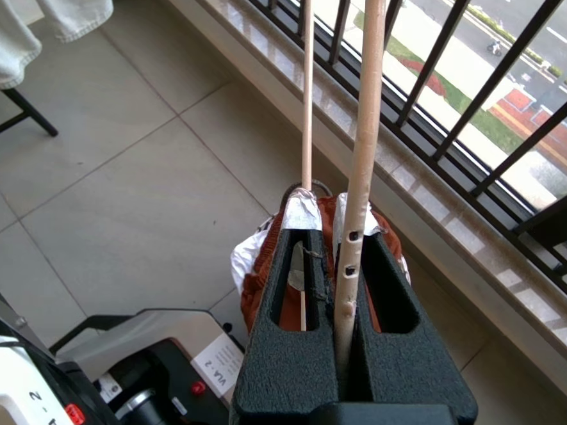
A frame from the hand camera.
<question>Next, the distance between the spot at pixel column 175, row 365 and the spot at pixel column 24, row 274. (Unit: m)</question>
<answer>0.659m.</answer>
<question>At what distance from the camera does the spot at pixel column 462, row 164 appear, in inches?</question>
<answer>38.7in.</answer>
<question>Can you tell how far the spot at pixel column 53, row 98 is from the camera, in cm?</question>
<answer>147.2cm.</answer>
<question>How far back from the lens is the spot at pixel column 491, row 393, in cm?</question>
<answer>109.4cm.</answer>
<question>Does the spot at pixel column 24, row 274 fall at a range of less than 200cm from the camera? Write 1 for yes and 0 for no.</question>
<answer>1</answer>
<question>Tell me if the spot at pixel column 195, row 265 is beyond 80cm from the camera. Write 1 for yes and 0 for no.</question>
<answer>1</answer>
